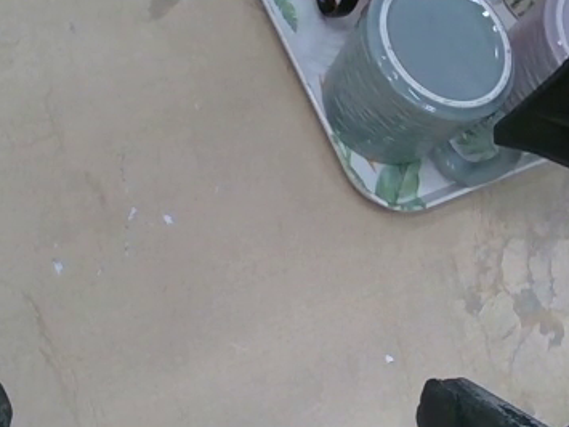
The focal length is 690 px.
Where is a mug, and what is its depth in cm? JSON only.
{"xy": [417, 77], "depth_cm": 39.7}
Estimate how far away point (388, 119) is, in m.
0.419
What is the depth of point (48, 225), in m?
0.391
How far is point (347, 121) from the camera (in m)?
0.450
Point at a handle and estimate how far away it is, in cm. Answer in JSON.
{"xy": [332, 10], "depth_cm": 47.7}
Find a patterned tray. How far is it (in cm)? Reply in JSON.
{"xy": [407, 187], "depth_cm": 47.8}
